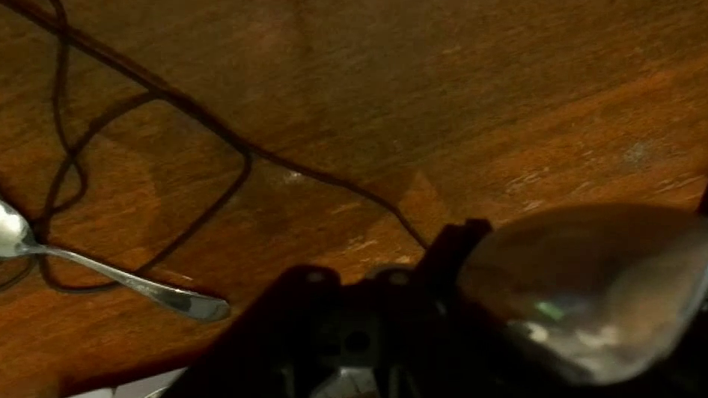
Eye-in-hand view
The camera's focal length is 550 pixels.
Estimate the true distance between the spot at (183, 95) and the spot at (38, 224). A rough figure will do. 0.12 m.
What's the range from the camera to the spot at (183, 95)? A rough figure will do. 0.31 m.
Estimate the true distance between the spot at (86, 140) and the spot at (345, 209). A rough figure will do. 0.16 m.
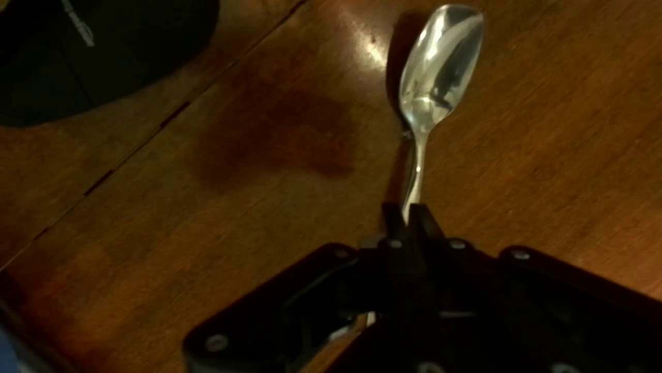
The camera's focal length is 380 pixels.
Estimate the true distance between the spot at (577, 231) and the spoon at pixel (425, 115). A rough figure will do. 0.16 m.
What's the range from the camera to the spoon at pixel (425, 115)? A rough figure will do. 0.20 m.
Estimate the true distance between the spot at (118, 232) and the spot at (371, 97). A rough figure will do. 0.15 m.
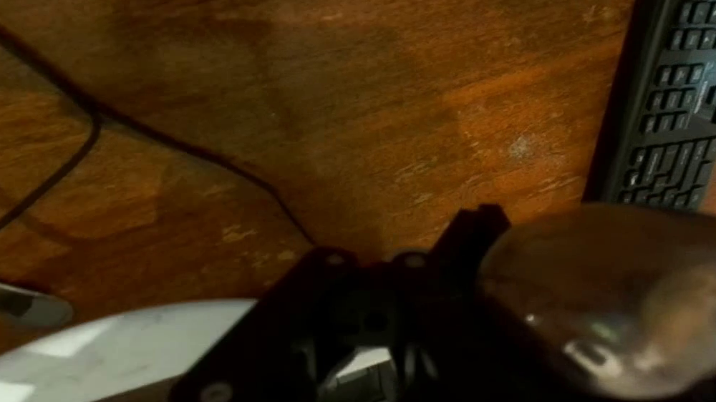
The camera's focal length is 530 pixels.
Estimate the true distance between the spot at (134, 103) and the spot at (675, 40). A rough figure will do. 0.36 m.
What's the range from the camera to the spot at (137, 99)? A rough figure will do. 0.28 m.
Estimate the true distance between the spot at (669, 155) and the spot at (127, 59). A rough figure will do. 0.40 m.
